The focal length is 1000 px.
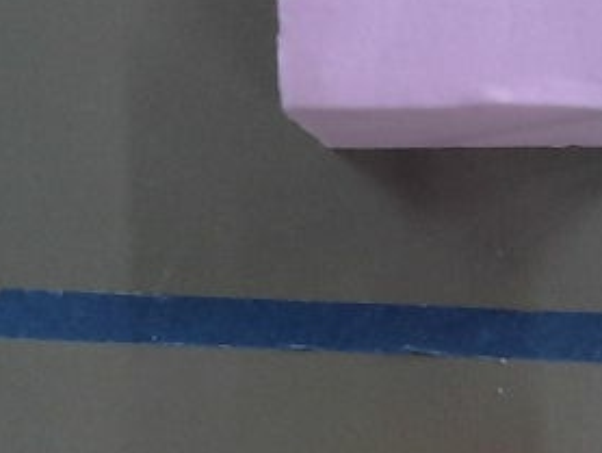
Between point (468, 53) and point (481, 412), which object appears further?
point (481, 412)

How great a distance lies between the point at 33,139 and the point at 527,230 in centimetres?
10.0

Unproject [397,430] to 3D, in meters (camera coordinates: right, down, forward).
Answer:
(0.019, 0.040, 0.197)

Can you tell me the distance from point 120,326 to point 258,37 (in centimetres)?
6.3

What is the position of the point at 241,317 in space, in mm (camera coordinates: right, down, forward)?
(-12, 18, 201)

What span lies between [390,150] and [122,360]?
6.8cm

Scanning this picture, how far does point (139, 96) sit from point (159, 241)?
0.029 m

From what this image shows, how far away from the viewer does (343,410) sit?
0.198 meters

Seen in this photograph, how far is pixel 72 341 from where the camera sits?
0.675 ft

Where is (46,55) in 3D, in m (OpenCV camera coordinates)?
(-0.050, -0.034, 0.207)

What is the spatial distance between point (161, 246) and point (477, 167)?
6.4 cm

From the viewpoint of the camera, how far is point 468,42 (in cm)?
13.8

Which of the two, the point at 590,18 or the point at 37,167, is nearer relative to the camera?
the point at 590,18

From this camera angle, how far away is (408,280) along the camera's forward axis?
0.646 feet

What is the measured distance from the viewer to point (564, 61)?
13.6 cm

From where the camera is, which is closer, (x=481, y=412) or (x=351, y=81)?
(x=351, y=81)

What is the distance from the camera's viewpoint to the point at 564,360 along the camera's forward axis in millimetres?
193

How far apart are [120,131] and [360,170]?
48 mm

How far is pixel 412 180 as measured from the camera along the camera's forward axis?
197 mm

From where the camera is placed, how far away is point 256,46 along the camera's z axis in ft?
0.661

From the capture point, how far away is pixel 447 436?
19.6 centimetres
